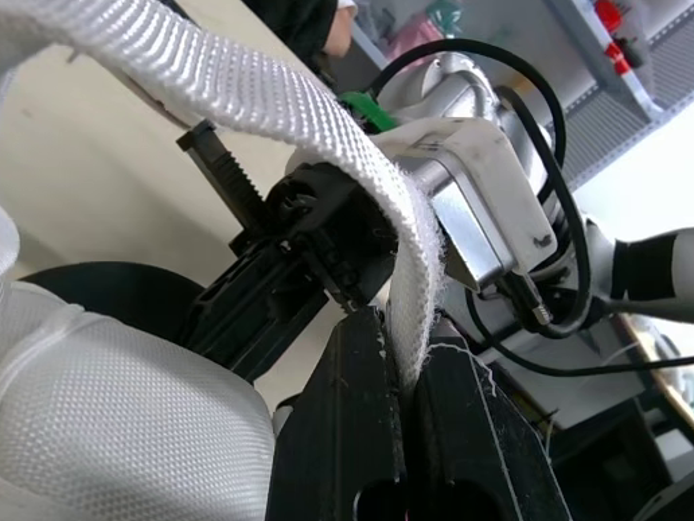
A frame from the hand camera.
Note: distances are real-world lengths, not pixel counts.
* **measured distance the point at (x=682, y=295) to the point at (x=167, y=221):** 310 mm
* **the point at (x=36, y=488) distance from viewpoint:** 84 mm
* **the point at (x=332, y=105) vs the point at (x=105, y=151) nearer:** the point at (x=332, y=105)
